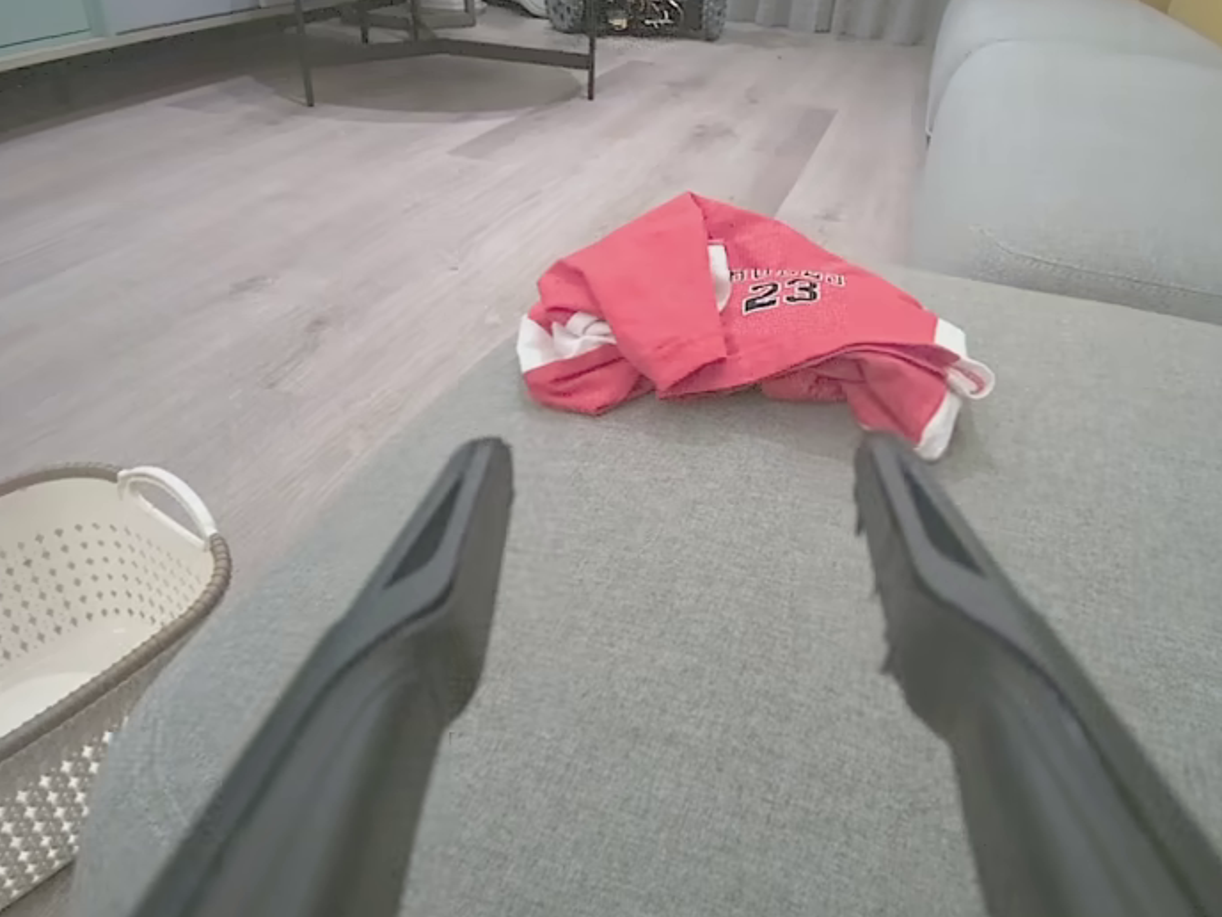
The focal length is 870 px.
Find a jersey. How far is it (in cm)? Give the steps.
Position in the image: (750, 324)
Endpoints: (539, 291), (965, 346)
Span in pixels = sqrt((965 - 539)^2 + (346 - 291)^2) = 430 px
Physical span ≈ 19.8 cm
Depth = focal length * physical span / span in pixels = 870 * 19.8 / 430 = 40.1 cm
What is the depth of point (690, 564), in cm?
30.7
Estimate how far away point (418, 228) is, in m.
1.51
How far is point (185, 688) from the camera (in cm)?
28.2
